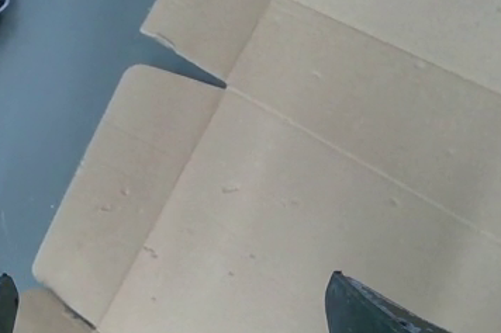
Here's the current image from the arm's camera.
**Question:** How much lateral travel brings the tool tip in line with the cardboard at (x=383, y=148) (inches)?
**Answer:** 4.2 inches to the right.

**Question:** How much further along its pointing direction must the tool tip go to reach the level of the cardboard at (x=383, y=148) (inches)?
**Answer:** 5.0 inches.

